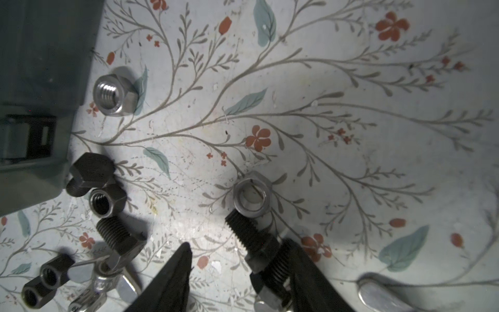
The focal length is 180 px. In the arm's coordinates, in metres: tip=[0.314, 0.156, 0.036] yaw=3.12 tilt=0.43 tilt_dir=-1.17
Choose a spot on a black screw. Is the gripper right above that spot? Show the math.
Black screw: at (243, 232)
Spot straight below the gripper: (241, 240)
Error right in the image ~ 0.000 m
Error up in the image ~ 0.004 m
Image right, in the arm's axes = (cos(yaw), sin(yaw)) = (cos(3.12), sin(3.12)) = (-1.000, 0.022)
Image up, in the arm's axes = (-sin(yaw), cos(yaw)) = (-0.022, -1.000)
Move = error right * image right + error up * image up = 0.000 * (-1.000, 0.022) + 0.004 * (-0.022, -1.000) = (0.000, -0.004) m
Target = tip + move = (0.314, 0.156) + (0.000, -0.004) = (0.314, 0.152) m
Distance to move = sqrt(0.000**2 + (-0.004)**2) = 0.004 m
Lined up (within 0.02 m)? 0.004 < 0.02, so yes
